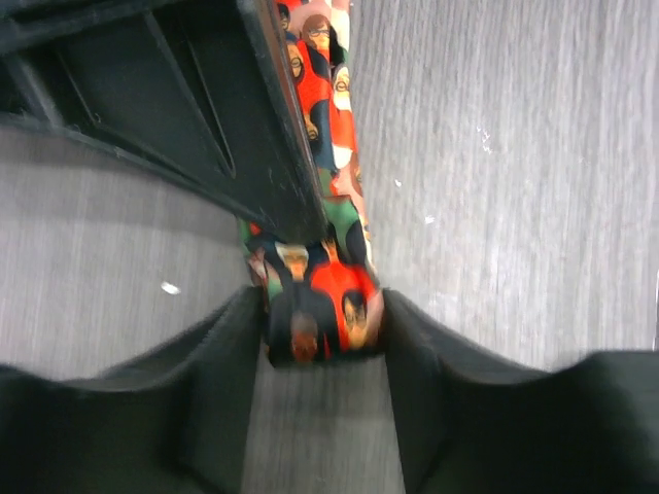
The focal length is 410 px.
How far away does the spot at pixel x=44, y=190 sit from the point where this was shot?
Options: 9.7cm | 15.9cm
15.9cm

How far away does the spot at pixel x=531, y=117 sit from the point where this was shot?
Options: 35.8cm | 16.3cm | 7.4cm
16.3cm

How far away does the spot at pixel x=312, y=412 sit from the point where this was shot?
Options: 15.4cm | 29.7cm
15.4cm

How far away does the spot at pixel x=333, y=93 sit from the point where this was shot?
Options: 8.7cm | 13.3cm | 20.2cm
13.3cm

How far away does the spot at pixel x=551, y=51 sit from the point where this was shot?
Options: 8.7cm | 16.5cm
16.5cm

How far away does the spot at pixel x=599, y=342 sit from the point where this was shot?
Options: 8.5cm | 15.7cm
15.7cm

